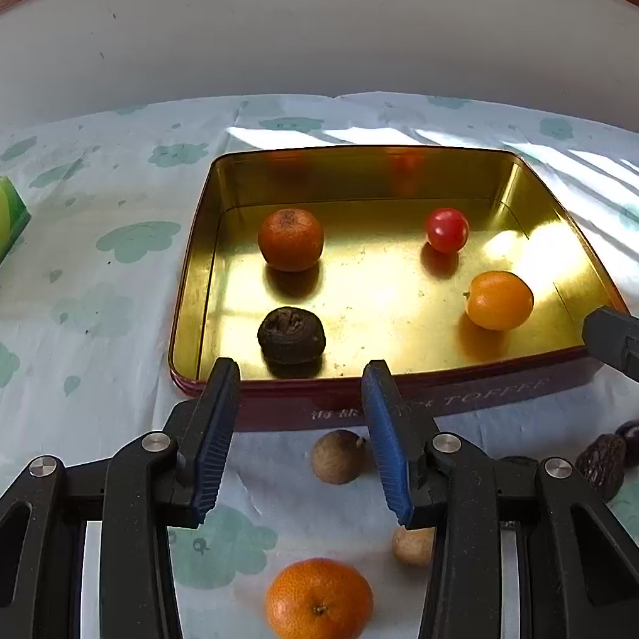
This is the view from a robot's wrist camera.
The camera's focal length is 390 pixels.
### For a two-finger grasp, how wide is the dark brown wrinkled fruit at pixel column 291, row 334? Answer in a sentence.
The physical width of the dark brown wrinkled fruit at pixel column 291, row 334 comes out to 0.034 m.

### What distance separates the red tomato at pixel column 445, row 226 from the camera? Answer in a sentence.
From the viewpoint of this photo, the red tomato at pixel column 445, row 226 is 0.241 m away.

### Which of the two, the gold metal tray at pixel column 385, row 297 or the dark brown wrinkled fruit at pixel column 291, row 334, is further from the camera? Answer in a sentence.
Between the gold metal tray at pixel column 385, row 297 and the dark brown wrinkled fruit at pixel column 291, row 334, the one lying at greater depth is the gold metal tray.

